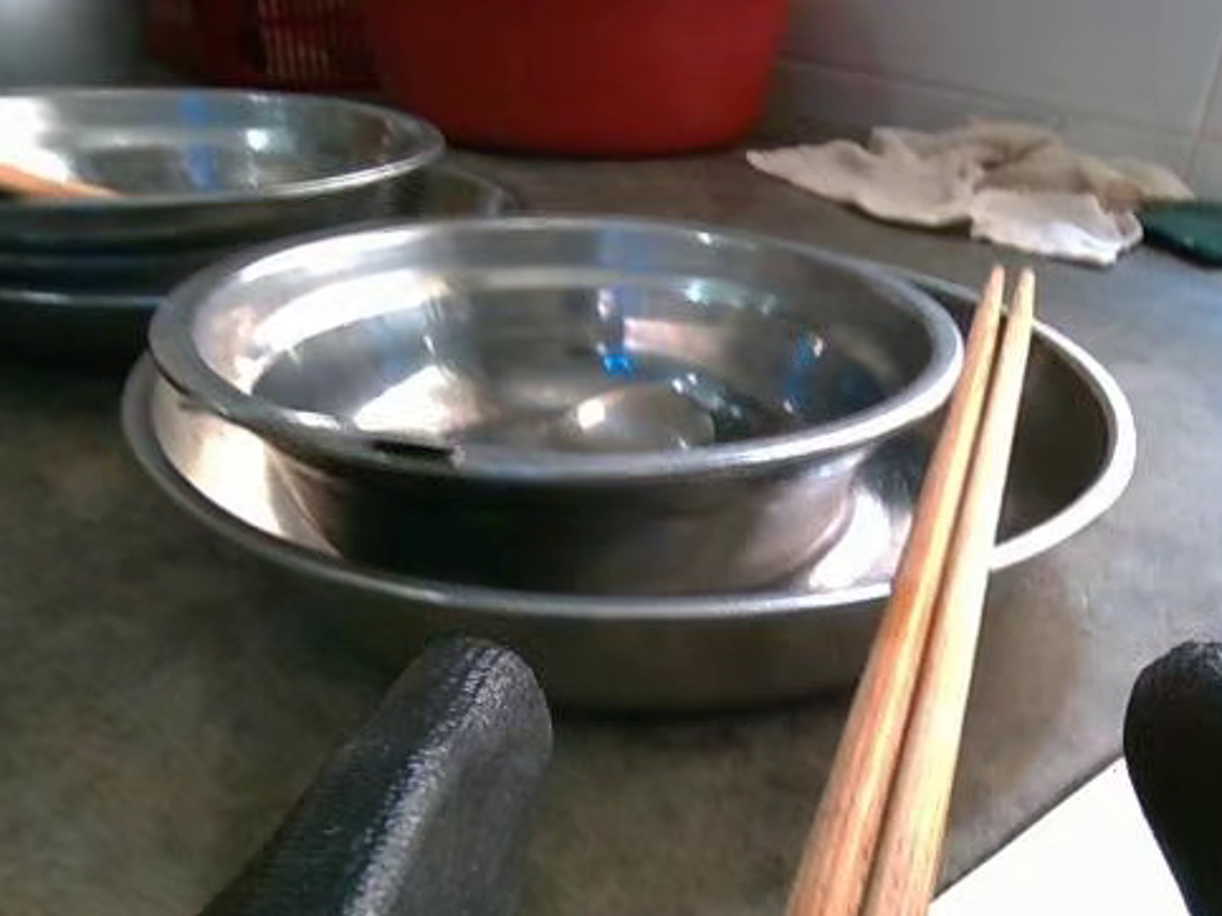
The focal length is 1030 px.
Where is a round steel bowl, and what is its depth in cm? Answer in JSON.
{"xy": [611, 406], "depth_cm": 23.5}
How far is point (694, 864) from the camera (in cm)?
14.0
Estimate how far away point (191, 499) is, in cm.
14.7
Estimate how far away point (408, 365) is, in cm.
22.3
